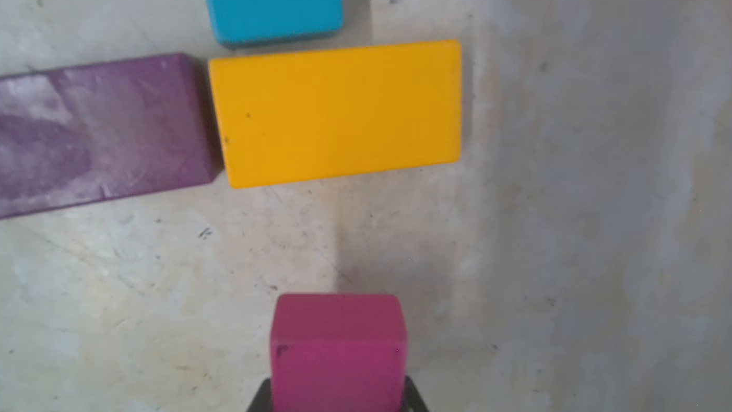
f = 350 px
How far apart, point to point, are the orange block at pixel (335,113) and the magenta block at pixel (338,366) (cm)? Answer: 5.3 cm.
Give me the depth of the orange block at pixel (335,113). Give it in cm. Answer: 8.7 cm.
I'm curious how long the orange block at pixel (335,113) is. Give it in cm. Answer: 6.2 cm.
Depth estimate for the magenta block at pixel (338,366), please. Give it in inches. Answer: 2.9 in.
